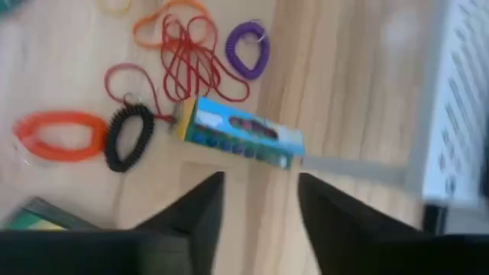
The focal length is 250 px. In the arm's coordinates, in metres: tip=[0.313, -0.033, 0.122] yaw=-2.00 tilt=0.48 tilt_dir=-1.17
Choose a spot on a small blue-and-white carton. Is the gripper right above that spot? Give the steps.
Small blue-and-white carton: at (238, 131)
Going straight down, the gripper lands at: (206, 157)
Offset right in the picture ~ -0.004 m
Offset up in the picture ~ 0.023 m
Picture right, in the arm's axes = (cos(yaw), sin(yaw)) = (cos(-2.00), sin(-2.00)) = (-0.416, -0.909)
Picture up, in the arm's axes = (-sin(yaw), cos(yaw)) = (0.909, -0.416)
Move = offset right * picture right + offset up * picture up = -0.004 * (-0.416, -0.909) + 0.023 * (0.909, -0.416) = (0.023, -0.006) m
Goal = tip + move = (0.313, -0.033) + (0.023, -0.006) = (0.336, -0.039) m
Length of the move = sqrt(0.023**2 + (-0.006)**2) = 0.024 m
Lined up (within 0.02 m)? 0.024 >= 0.02, so no
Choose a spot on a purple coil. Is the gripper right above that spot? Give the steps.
Purple coil: at (250, 50)
Going straight down, the gripper lands at: (206, 157)
Offset right in the picture ~ 0.044 m
Offset up in the picture ~ 0.108 m
Picture right, in the arm's axes = (cos(yaw), sin(yaw)) = (cos(-2.00), sin(-2.00)) = (-0.416, -0.909)
Picture up, in the arm's axes = (-sin(yaw), cos(yaw)) = (0.909, -0.416)
Move = offset right * picture right + offset up * picture up = 0.044 * (-0.416, -0.909) + 0.108 * (0.909, -0.416) = (0.080, -0.085) m
Goal = tip + move = (0.313, -0.033) + (0.080, -0.085) = (0.393, -0.118) m
Length of the move = sqrt(0.080**2 + (-0.085)**2) = 0.117 m
Lined up (within 0.02 m)? 0.117 >= 0.02, so no
